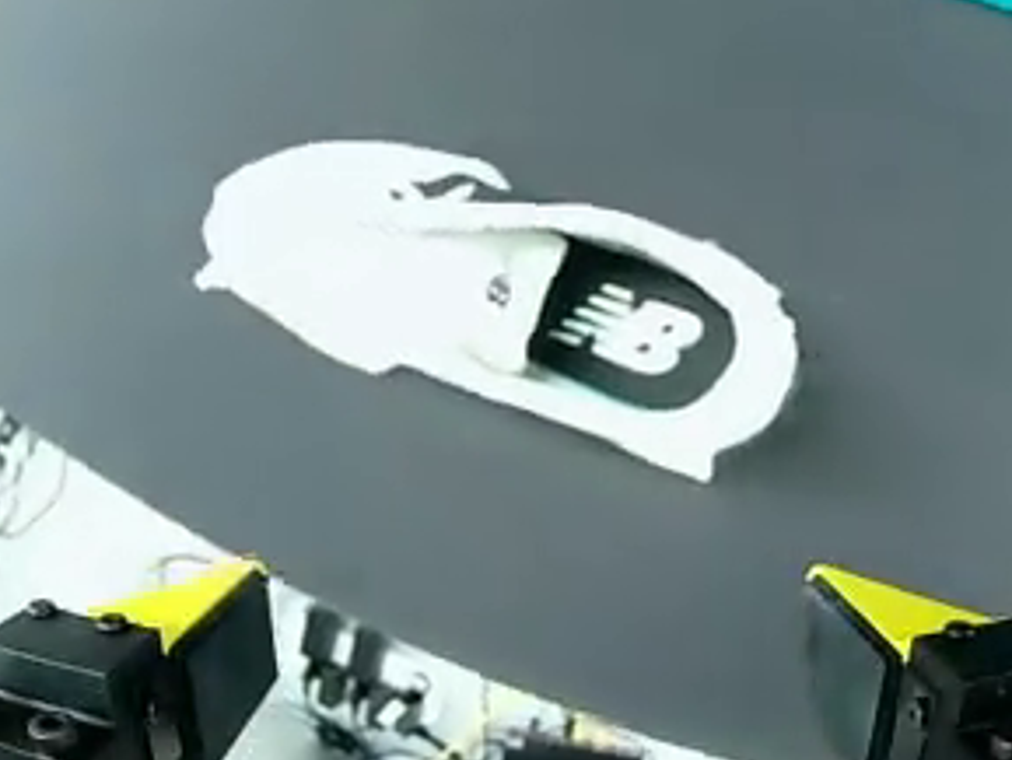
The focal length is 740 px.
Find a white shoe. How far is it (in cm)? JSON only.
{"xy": [586, 316], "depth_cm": 31.8}
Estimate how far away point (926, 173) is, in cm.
32.3
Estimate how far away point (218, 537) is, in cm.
38.7
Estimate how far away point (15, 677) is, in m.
0.064
